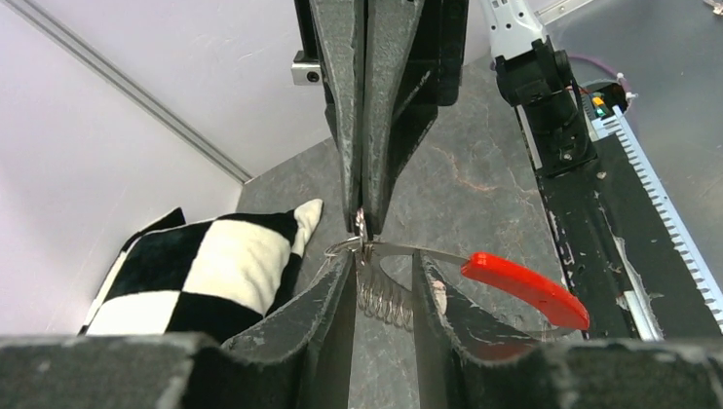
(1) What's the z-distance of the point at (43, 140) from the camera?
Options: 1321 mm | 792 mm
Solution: 792 mm
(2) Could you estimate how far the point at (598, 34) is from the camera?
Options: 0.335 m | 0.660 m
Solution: 0.660 m
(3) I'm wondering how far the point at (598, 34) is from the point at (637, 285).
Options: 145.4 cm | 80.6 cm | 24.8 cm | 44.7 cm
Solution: 44.7 cm
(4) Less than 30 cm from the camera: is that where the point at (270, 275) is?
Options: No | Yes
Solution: No
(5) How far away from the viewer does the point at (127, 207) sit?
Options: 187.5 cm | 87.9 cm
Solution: 87.9 cm
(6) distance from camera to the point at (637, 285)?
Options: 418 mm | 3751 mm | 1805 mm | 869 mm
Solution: 418 mm
